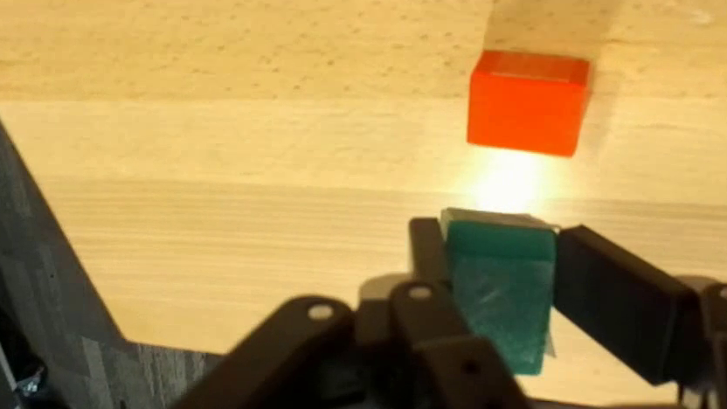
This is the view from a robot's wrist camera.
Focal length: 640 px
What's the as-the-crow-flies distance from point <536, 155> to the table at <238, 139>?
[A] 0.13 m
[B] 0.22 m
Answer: [A] 0.13 m
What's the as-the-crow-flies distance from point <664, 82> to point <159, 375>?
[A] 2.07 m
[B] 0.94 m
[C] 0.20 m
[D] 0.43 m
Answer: [A] 2.07 m
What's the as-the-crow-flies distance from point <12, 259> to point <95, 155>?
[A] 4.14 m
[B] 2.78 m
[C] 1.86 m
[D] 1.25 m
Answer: [C] 1.86 m
